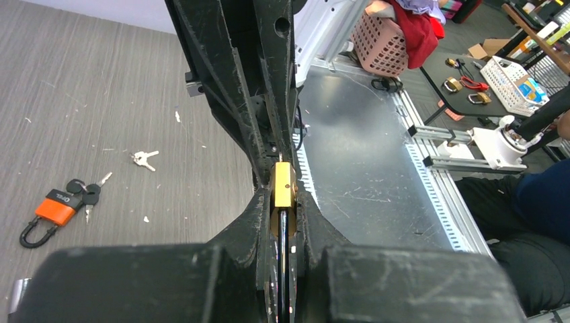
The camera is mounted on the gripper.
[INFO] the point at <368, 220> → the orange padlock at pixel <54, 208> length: 22 inches
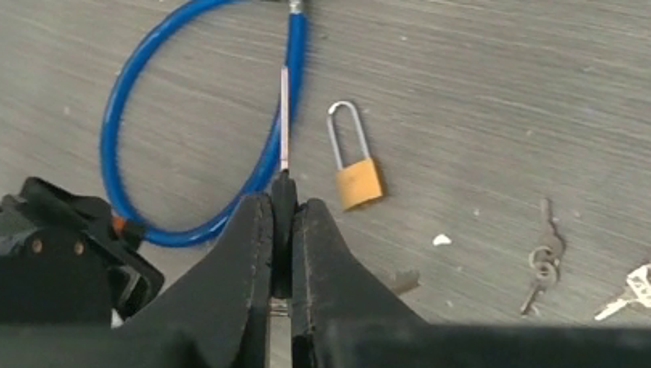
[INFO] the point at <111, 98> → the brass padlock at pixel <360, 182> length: 10 inches
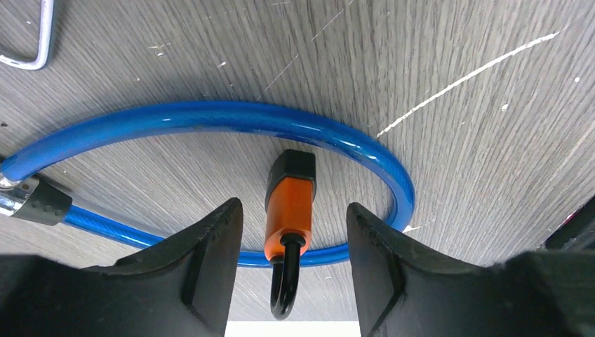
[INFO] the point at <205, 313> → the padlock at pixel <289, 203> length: 2 inches
